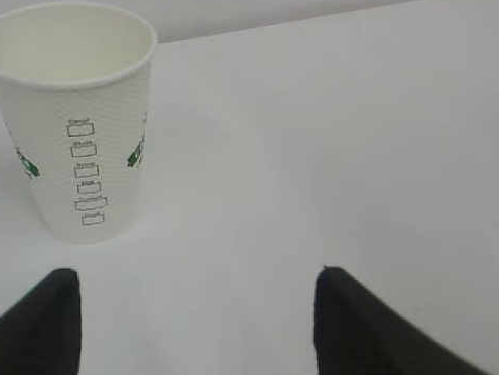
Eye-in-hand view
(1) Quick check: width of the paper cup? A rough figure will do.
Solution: About 3 inches.
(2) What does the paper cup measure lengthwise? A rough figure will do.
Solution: About 5 inches.
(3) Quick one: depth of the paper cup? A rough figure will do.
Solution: About 12 inches.
